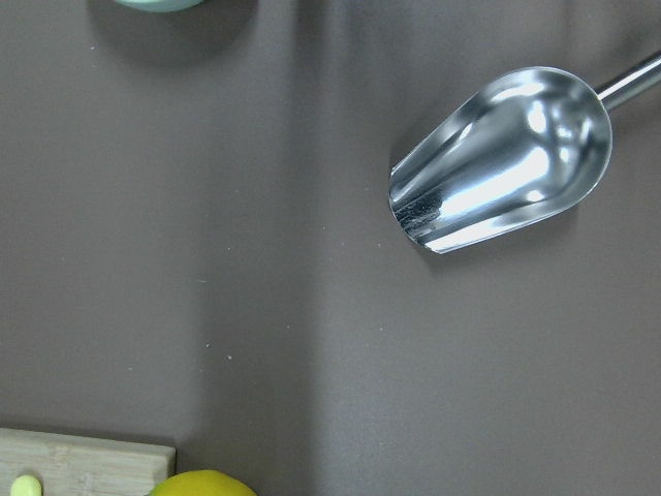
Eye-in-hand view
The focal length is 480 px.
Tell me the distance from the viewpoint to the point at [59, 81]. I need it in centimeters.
About 37.5 cm from the camera.

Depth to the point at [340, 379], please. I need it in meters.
That's 0.365 m.

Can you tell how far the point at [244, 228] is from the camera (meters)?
I'd say 0.368 m.

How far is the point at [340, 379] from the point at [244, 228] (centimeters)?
Straight line: 13.7 cm.

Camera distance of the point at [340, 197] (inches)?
It's 14.3 in away.

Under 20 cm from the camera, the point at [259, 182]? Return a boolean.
False

